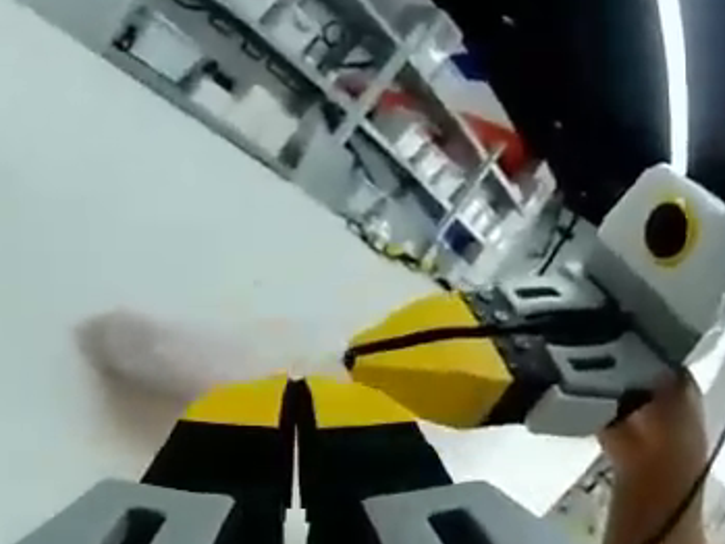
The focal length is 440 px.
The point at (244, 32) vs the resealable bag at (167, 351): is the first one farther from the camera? Yep
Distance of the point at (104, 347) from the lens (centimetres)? Its depth is about 16.4 cm.
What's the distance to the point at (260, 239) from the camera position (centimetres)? Its depth is about 51.2 cm.
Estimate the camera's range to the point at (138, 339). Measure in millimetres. Maybe 188 mm.
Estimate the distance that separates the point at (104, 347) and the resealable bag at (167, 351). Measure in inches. Estimated: 1.5 in.
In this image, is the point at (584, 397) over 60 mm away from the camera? Yep
